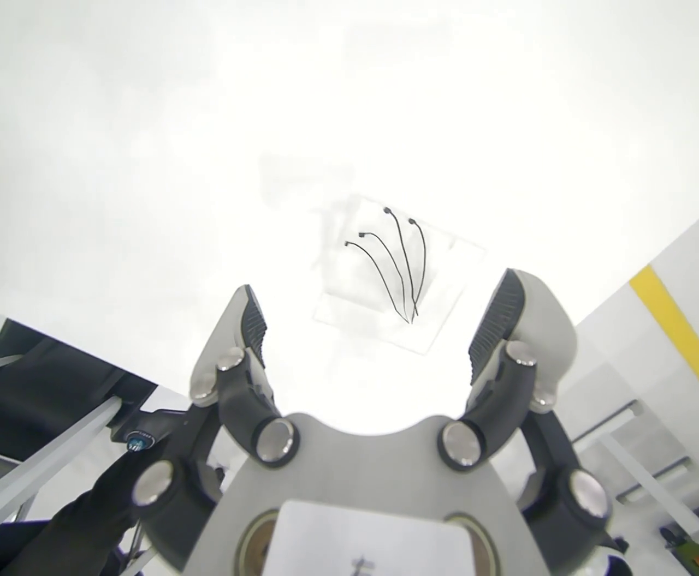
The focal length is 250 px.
Question: i need the depth for the point at (x=241, y=237)
Measure in millimetres.
Answer: 188 millimetres

Question: Out of the point at (x=147, y=304) and the point at (x=485, y=79), which one is the farther away?
Answer: the point at (x=147, y=304)

Question: Please verify whether the lens is less than 400 millimetres from the point at (x=399, y=198). Yes or no?
Answer: yes

Question: Give me the depth of the point at (x=482, y=145). Measure in millimetres.
Answer: 179 millimetres

Question: Range to the point at (x=381, y=150)? Measure in millimetres.
Answer: 175 millimetres

